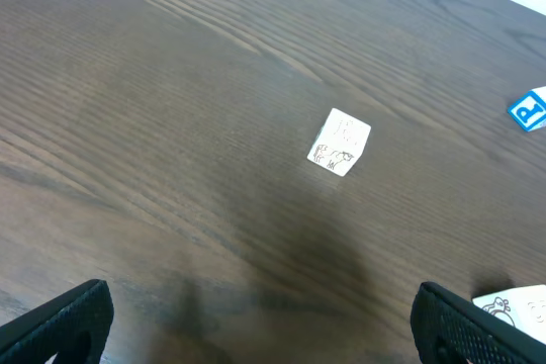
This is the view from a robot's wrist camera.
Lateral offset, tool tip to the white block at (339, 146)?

5.3 cm right

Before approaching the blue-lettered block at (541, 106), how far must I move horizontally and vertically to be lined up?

26.1 cm right and 0.3 cm up

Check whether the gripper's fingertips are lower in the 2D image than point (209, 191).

yes

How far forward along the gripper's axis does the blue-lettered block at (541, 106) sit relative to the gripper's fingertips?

approximately 23.1 cm

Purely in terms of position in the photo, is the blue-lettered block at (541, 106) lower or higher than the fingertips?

higher

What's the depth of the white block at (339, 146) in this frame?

approximately 21.7 cm

